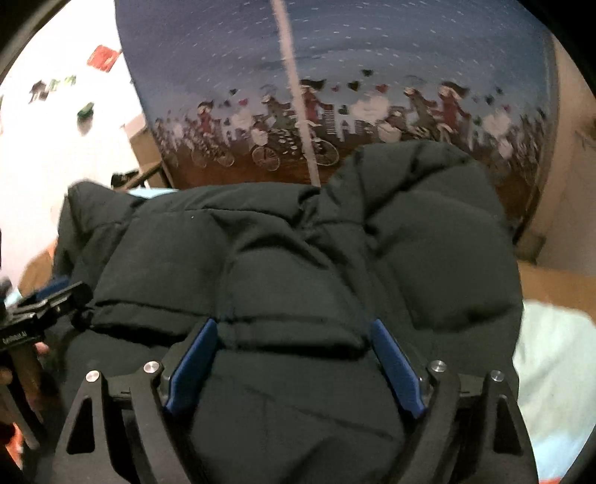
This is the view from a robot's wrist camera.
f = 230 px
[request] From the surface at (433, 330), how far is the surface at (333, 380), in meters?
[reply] 0.057 m.
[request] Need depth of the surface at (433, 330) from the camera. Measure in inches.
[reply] 3.8 in.
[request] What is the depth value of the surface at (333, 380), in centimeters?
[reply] 8.4 cm.
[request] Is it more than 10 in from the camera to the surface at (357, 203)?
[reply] No.
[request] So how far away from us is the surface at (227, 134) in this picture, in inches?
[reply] 26.1 in.
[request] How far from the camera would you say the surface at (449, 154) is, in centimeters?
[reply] 13.3 cm.
